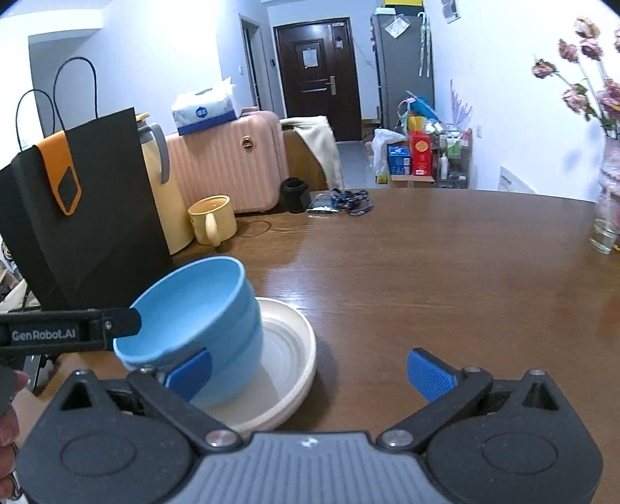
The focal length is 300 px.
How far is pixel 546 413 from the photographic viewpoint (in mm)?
48

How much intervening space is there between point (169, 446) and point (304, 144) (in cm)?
88.7

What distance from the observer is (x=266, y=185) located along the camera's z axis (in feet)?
2.154

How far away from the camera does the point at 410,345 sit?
33.2 centimetres

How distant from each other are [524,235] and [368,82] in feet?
15.139

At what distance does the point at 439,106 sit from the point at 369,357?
2.949 meters

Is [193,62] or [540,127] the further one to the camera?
[193,62]

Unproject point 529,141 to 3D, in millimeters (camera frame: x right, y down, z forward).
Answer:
(1022, -549, 1054)

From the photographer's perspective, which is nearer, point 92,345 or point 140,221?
point 92,345

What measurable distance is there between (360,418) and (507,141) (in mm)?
1648

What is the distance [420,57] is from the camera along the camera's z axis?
2.432 m

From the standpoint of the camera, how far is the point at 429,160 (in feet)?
6.084

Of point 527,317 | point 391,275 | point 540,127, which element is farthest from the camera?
point 540,127

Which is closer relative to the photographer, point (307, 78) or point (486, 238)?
point (486, 238)

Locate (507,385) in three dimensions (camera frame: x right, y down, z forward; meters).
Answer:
(0.061, 0.040, 0.070)

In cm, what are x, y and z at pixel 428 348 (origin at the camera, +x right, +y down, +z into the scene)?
(14.1, 11.3, 32.3)

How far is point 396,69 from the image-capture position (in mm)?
2563

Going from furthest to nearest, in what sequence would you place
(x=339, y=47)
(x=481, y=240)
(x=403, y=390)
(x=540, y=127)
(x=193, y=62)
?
(x=339, y=47)
(x=193, y=62)
(x=540, y=127)
(x=481, y=240)
(x=403, y=390)

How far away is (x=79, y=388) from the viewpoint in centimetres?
6.2

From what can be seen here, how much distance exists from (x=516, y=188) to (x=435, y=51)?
1.967m

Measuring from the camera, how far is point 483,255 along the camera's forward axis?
1.513 ft

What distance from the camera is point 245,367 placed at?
23.8 cm

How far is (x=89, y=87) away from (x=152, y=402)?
3898mm
